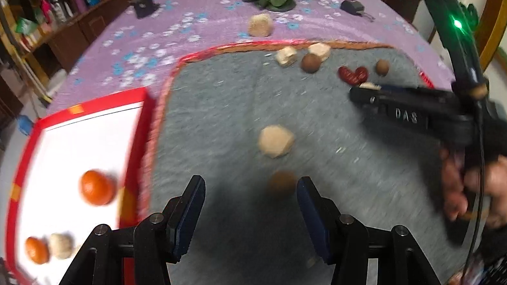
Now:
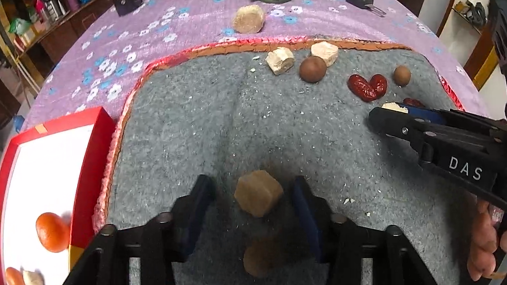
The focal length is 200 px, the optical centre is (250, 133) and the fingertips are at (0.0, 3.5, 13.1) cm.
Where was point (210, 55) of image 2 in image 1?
[233, 52]
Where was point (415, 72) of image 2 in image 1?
[395, 65]
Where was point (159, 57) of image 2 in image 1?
[189, 53]
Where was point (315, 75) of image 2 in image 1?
[313, 67]
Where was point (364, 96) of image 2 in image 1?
[349, 81]
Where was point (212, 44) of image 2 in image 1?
[233, 44]
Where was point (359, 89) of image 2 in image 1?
[345, 77]
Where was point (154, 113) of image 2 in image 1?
[192, 92]
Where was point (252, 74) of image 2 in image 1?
[266, 66]
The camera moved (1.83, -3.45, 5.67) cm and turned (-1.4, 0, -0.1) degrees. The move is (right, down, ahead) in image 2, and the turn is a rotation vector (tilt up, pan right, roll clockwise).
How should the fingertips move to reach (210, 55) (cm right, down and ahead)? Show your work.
Match in image 1: (233, 52)
Lens distortion: small
Without the rotation = (233, 52) rotated by (1.4, 0, 0.1) degrees = (233, 46)
Shift in x = 233 - 210 = 23 px
Pixels from centre = 233 - 250 = -17 px
Depth = (focal length * move right - pixels from centre * move ahead) / shift = (200 * 1.83 - (-17) * 5.67) / 23 = (366 - (-96.39)) / 23 = 462.39 / 23 = 20.1 cm
Right of the camera ~ -4.3 cm
Down from the camera ~ -8.4 cm
From the fingertips = (right, down, depth) - fingertips = (-4.3, -8.4, 20.1) - (0.0, 3.5, 13.1) = (-4.3, -11.9, 7.0) cm
If I closed now, would that point be between the fingertips? no
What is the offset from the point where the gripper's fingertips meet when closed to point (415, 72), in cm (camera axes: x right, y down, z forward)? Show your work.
Match in image 1: (395, 65)
Lens distortion: too large to triangulate
Estimated depth ~ 17.8 cm
Right of the camera ~ 20.9 cm
Down from the camera ~ -7.7 cm
From the fingertips = (right, down, depth) - fingertips = (20.9, -7.7, 17.8) - (0.0, 3.5, 13.1) = (20.9, -11.2, 4.7) cm
If I closed now, would that point be between the fingertips? no
